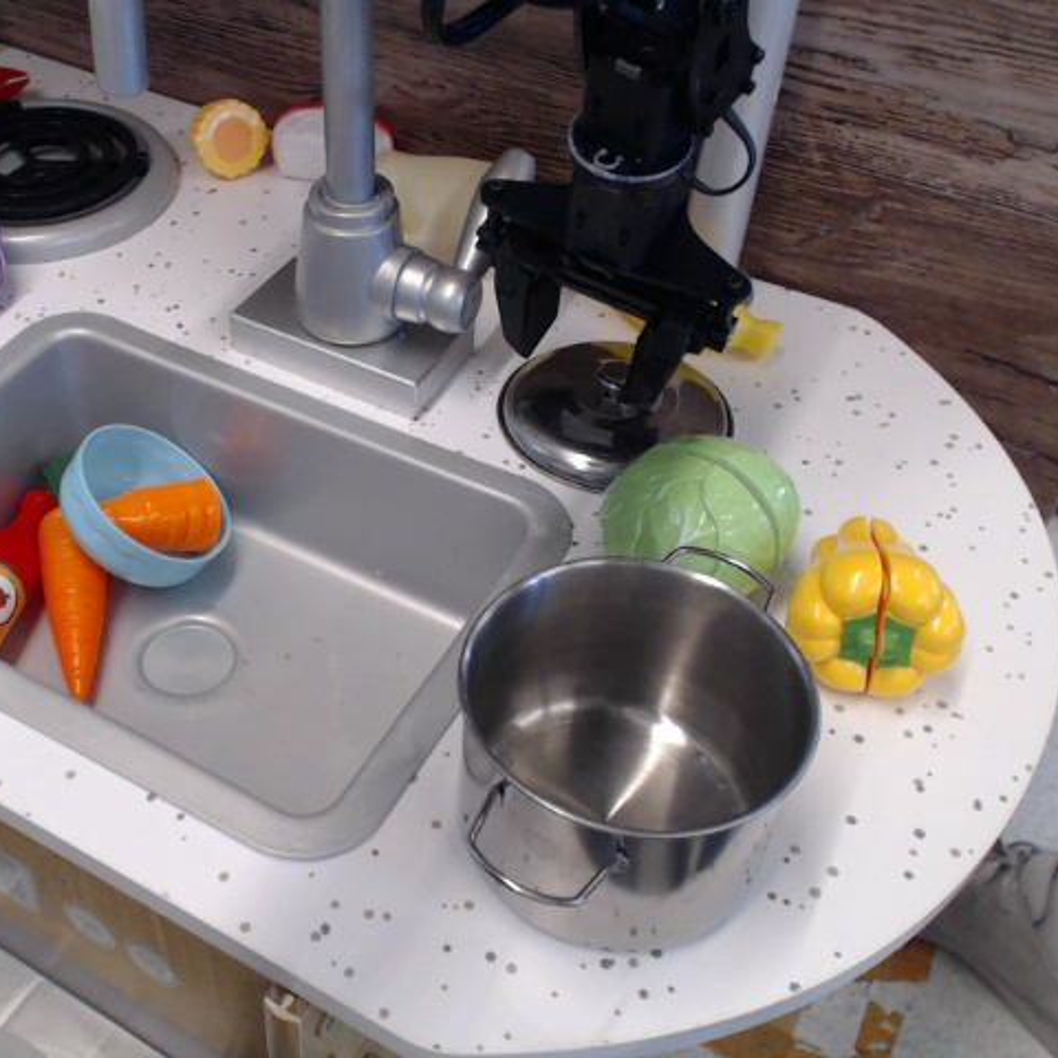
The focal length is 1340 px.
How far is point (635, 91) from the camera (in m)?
0.40
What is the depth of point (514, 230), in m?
0.49
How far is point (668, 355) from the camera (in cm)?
47.5
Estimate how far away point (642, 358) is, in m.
0.48
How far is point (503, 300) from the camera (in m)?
0.51
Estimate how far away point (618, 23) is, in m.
0.41
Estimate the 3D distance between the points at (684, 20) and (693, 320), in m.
0.12
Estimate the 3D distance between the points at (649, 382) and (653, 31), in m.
0.13
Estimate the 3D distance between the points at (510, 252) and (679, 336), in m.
0.07
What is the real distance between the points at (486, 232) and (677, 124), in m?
0.10
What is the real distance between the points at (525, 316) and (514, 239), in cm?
3.2
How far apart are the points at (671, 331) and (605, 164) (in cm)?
7.0
